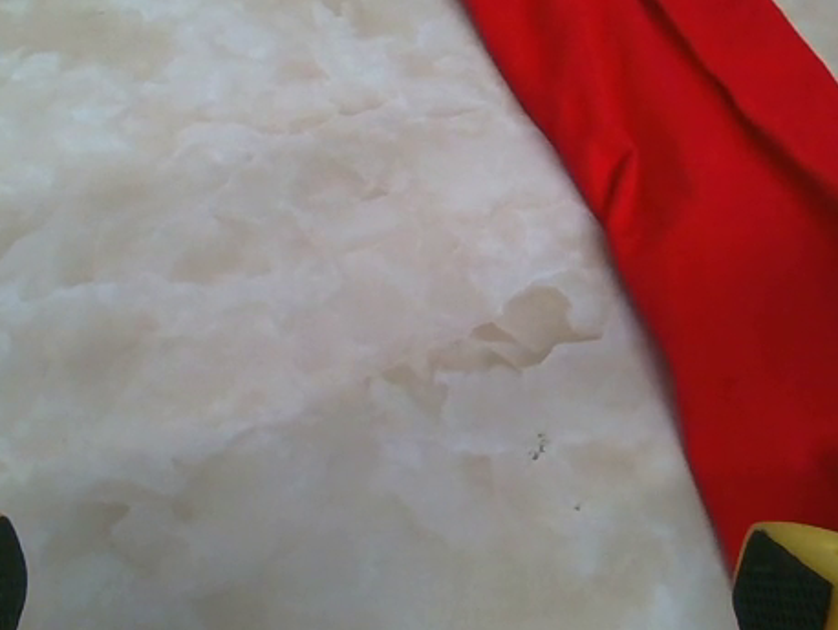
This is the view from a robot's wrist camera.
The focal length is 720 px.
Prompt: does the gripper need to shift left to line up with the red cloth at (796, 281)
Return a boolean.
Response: false

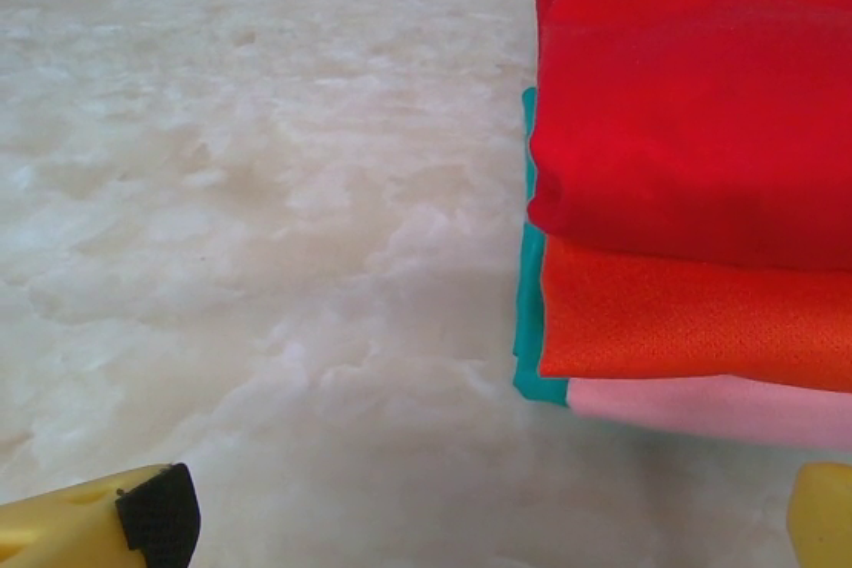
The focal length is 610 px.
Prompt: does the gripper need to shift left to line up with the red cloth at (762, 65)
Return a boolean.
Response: false

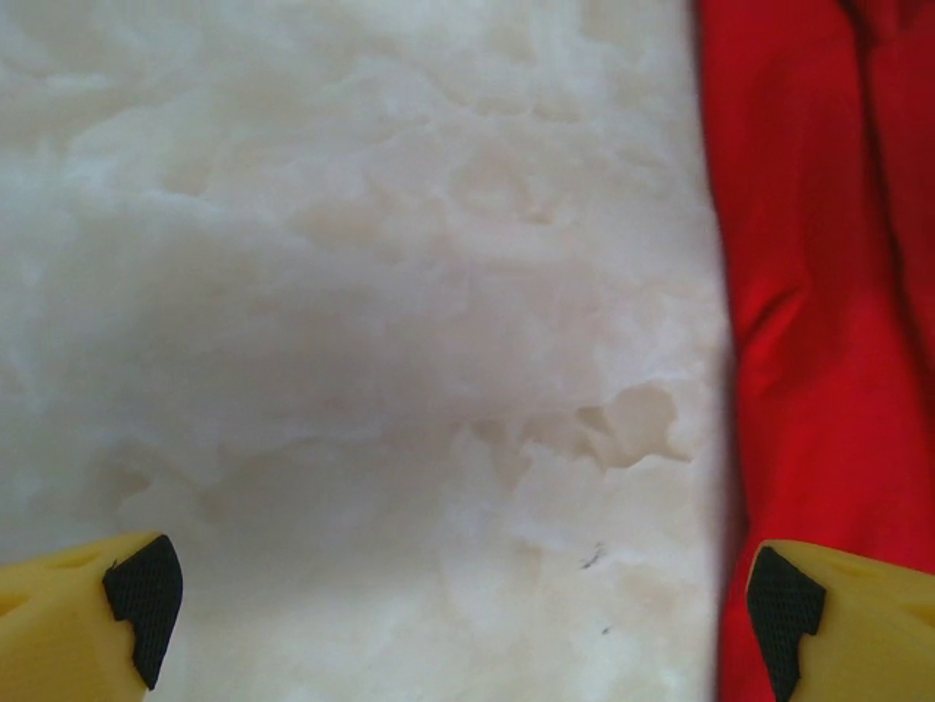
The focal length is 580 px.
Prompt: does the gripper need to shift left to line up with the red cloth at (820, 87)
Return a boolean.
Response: false

